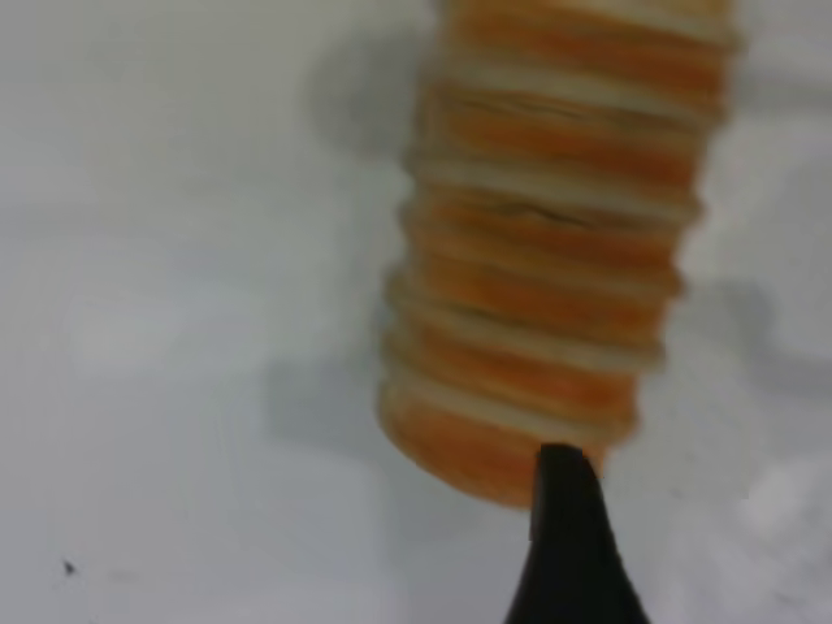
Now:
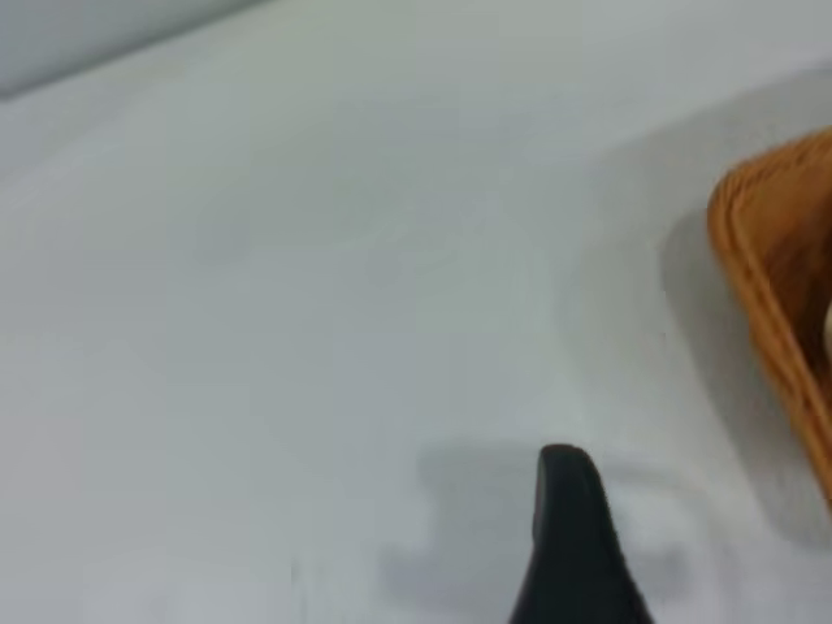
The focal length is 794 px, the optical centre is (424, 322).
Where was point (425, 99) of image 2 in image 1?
out of view
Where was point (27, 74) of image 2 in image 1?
out of view
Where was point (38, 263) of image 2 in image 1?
out of view
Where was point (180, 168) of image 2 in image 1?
out of view
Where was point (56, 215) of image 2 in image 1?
out of view
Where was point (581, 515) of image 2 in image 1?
on the gripper
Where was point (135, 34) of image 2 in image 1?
out of view
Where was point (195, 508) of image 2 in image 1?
out of view
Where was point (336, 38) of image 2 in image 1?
out of view
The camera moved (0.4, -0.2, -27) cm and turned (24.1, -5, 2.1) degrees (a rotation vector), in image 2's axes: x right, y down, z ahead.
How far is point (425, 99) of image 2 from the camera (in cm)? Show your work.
Same point in image 1: out of view, so can't triangulate
Estimated depth ~ 50.8 cm
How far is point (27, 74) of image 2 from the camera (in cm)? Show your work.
Same point in image 1: out of view, so can't triangulate
Estimated depth ~ 54.8 cm
